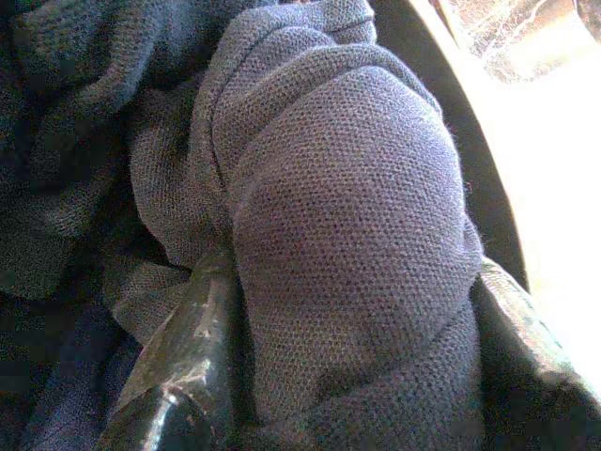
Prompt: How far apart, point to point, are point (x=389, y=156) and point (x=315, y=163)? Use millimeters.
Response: 12

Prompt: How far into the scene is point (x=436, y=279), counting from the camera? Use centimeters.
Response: 6.1

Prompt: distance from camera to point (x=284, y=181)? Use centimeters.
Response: 6.6

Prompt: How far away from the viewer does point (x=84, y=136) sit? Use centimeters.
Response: 8.9

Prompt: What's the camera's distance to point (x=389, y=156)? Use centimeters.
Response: 6.3

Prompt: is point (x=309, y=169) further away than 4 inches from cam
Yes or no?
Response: No

